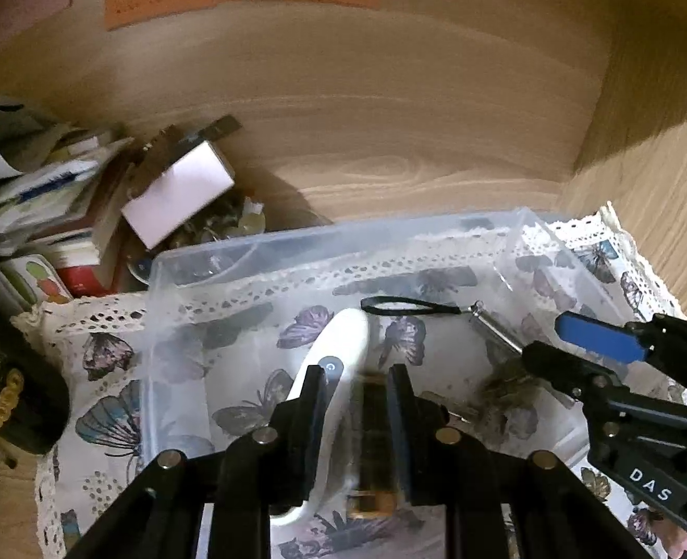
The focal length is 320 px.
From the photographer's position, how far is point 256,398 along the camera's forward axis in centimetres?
17.4

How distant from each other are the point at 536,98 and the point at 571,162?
133 millimetres

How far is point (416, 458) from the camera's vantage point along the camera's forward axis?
0.226ft

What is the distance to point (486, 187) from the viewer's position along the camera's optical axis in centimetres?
34.1

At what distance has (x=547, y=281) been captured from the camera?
0.681 ft

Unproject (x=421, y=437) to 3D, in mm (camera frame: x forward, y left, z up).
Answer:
(76, -20, -42)

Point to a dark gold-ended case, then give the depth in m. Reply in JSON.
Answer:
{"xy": [375, 458], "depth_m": 0.097}

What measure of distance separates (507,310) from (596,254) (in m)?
0.186

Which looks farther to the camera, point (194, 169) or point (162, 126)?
point (162, 126)

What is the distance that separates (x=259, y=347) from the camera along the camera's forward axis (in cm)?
20.0

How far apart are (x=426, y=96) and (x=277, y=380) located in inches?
10.15

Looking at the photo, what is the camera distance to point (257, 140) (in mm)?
236

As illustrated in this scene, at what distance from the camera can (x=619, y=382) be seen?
0.309 feet

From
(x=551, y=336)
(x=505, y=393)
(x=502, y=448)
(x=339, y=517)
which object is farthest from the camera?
(x=551, y=336)

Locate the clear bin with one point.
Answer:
(234,270)

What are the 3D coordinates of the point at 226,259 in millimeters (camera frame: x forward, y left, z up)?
(171, 66, 12)

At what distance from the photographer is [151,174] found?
154 mm

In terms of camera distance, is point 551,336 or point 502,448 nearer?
point 502,448

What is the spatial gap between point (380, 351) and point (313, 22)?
241 mm
